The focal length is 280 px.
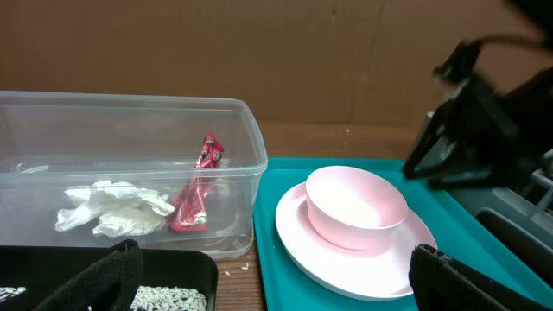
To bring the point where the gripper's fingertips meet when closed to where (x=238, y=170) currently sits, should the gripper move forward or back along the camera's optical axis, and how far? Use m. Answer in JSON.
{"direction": "forward", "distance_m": 0.162}

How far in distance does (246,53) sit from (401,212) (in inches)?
16.12

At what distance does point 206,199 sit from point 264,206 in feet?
0.369

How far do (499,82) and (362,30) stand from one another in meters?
0.397

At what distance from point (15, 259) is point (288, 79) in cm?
50.0

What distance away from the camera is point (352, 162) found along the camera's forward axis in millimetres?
482

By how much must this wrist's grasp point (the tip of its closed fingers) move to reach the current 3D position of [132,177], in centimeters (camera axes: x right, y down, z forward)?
(-12.3, -1.6, 14.4)

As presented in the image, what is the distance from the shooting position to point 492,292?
6.2 cm

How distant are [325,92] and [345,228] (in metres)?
0.395

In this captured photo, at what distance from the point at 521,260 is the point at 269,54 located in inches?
20.04

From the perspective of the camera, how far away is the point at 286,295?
26.6 centimetres

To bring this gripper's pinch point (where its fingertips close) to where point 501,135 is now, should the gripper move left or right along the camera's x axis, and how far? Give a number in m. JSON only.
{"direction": "right", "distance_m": 0.174}

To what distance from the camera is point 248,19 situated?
0.523 meters

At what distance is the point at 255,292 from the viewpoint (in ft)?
0.870

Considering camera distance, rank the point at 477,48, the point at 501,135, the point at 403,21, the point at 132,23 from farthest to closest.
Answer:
the point at 403,21, the point at 132,23, the point at 477,48, the point at 501,135

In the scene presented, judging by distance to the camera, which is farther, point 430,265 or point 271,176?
point 271,176

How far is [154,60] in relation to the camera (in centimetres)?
53.7

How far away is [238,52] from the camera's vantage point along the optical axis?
55.0 centimetres

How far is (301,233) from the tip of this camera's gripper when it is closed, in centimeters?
23.4

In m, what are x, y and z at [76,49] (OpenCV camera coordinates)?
(-0.369, -0.196, 0.510)

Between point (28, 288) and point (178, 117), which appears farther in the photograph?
point (178, 117)

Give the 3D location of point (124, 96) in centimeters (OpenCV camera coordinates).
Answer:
(-20.3, -8.0, 37.2)

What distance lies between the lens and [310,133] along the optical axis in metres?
0.599

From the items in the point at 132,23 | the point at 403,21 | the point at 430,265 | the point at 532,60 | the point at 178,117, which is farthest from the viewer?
the point at 532,60

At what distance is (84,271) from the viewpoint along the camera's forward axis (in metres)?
0.069

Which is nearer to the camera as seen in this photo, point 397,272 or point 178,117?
point 397,272

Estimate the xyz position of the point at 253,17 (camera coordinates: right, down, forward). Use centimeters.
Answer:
(-4.5, -25.9, 52.2)
